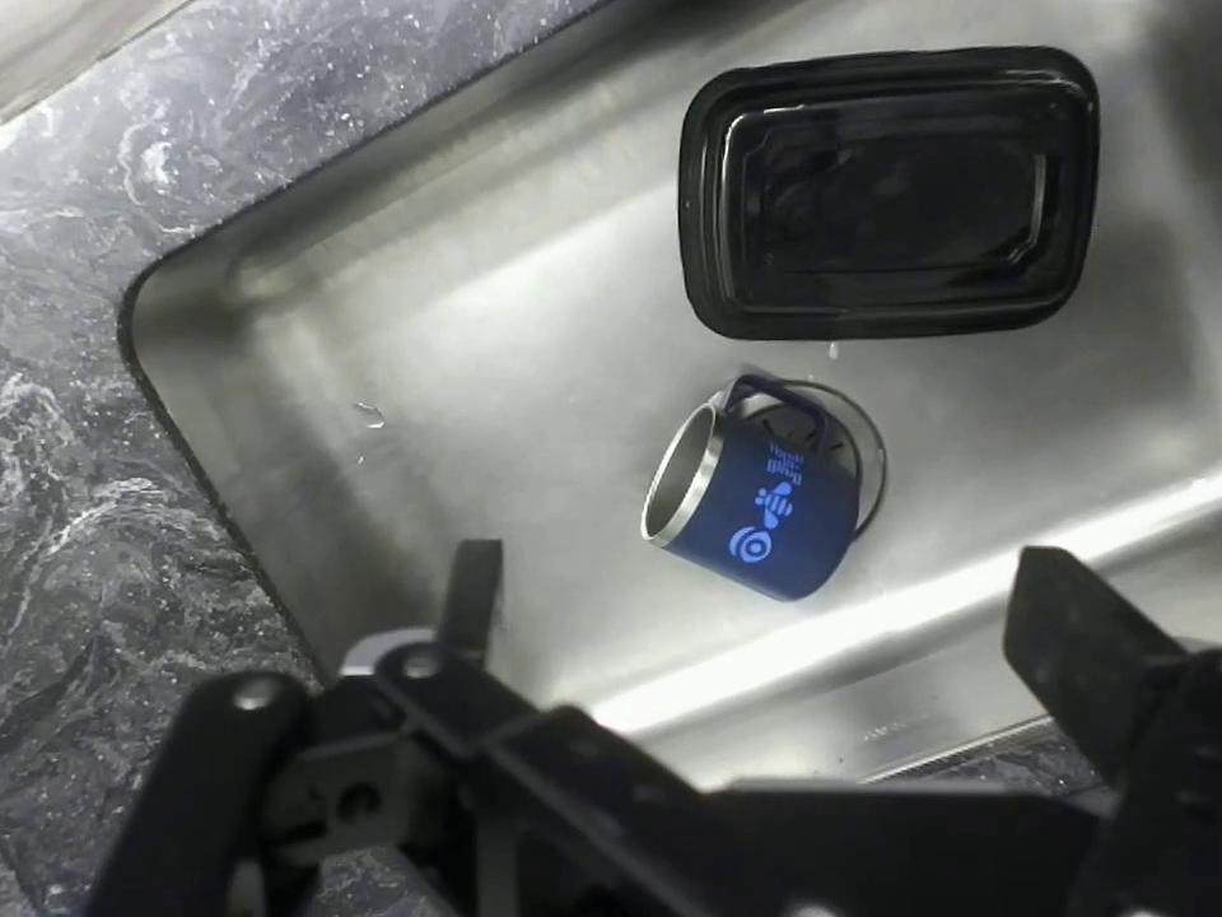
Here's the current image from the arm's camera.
Question: Give me the depth of the blue cup.
(A) 51.0 cm
(B) 26.1 cm
Answer: A

Question: Need the farther of the black tray and the steel sink from the camera.
(A) the steel sink
(B) the black tray
Answer: A

Question: width check, the black tray vs 29 cm: is it wider
(A) No
(B) Yes
Answer: A

Question: Along whichever side is longest, how long is the black tray?
(A) 34.3 cm
(B) 21.4 cm
Answer: B

